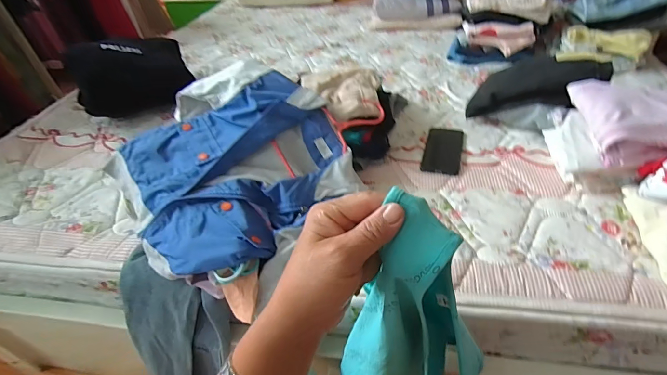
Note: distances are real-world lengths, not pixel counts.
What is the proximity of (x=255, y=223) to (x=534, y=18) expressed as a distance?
981 millimetres

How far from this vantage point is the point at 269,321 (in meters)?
0.255

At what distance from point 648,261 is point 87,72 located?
45.84 inches

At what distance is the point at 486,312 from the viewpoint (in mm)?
489

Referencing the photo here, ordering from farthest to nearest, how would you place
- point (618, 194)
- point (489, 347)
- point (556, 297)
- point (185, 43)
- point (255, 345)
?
point (185, 43)
point (618, 194)
point (489, 347)
point (556, 297)
point (255, 345)

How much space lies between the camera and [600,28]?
3.074 ft

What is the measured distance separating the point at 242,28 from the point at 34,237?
1.088 meters

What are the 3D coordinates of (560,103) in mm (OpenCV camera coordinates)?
(463, -171, 695)

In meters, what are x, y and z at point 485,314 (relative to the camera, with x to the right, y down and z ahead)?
(0.215, 0.179, 0.490)

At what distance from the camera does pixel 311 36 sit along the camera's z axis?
136.9cm

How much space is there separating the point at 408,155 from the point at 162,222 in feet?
1.559

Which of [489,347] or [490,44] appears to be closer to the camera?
[489,347]

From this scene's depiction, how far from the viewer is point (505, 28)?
993 millimetres

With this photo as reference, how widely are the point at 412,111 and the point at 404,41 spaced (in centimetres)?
51.0

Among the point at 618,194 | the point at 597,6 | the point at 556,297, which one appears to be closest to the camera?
the point at 556,297

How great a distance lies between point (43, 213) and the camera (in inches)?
26.58

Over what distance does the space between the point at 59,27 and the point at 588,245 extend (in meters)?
1.600

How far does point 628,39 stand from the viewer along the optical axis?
36.32 inches

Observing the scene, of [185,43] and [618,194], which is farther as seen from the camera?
[185,43]

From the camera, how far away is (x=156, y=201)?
57.9cm

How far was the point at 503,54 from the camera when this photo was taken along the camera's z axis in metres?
1.035

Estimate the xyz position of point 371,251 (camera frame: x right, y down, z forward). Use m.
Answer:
(0.027, 0.045, 0.248)

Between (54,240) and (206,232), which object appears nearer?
(206,232)
